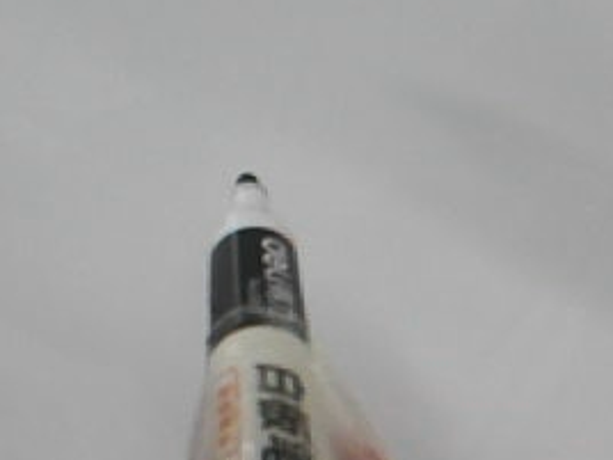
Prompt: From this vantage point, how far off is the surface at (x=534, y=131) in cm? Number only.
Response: 26.7

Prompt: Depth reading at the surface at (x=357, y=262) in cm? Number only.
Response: 30.1

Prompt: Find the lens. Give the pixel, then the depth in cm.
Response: can't see any lens

